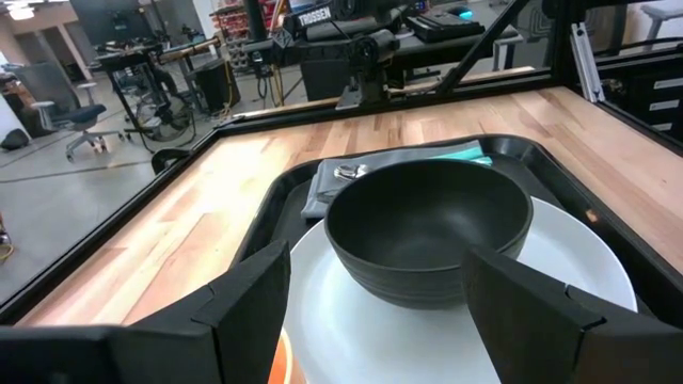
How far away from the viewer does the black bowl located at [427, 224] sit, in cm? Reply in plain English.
Looks like 33.5 centimeters.
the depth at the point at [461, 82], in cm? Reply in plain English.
75.0 centimeters, roughly.
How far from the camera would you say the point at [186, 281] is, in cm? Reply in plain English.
It's 36.3 centimeters away.
